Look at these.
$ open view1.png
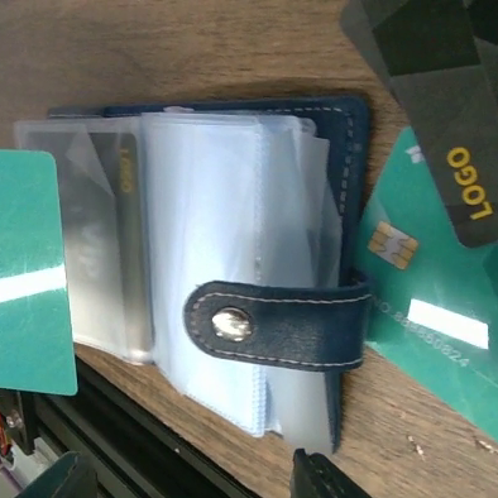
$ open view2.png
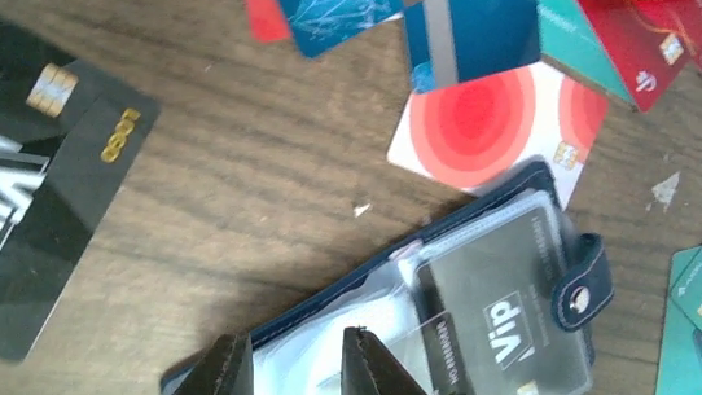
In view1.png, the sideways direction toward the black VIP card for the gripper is right.
